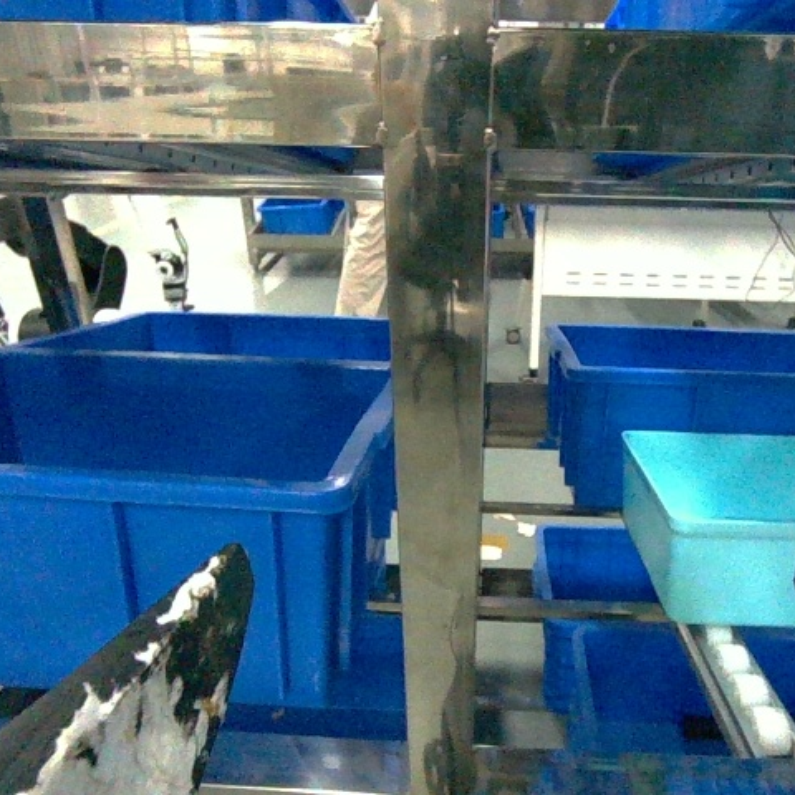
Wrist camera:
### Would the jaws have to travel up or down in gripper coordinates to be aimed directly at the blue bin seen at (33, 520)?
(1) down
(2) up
(1)

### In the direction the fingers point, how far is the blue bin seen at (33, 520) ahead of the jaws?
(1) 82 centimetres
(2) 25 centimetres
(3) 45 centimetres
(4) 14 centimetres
(2)

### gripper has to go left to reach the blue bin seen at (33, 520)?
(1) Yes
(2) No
(1)

